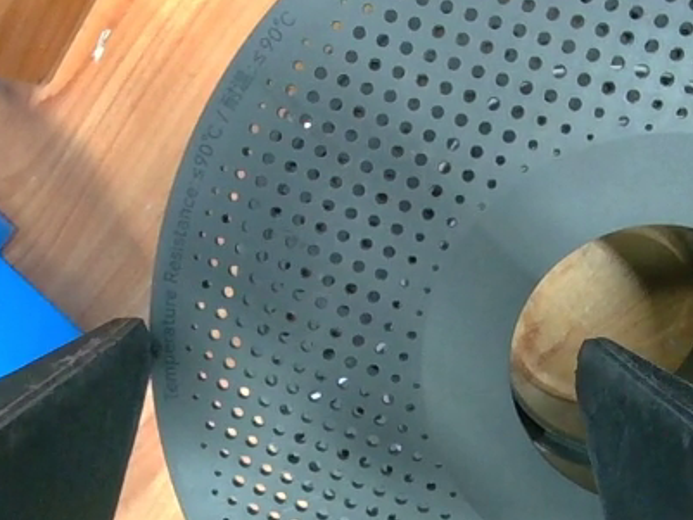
Prompt: What distance separates the spot at (545,232) from the camera?
Response: About 5.2 in

Prompt: how far is it the spot at (586,396) to the spot at (545,232)
Response: About 1.3 in

Prompt: Quick one: how much further out is the spot at (171,94) than the spot at (439,330)?
Response: About 2.9 in

Prompt: Find the depth of the spot at (57,458).
Response: About 4.3 in

Prompt: Tell me which of the spot at (9,510) and the spot at (586,396) is more distant from the lens.
Response: The spot at (586,396)

Prompt: For this image, determine the depth of the spot at (372,280).
Response: About 5.4 in

Prompt: Distance, the spot at (372,280) to the spot at (9,510)?
Response: About 2.7 in

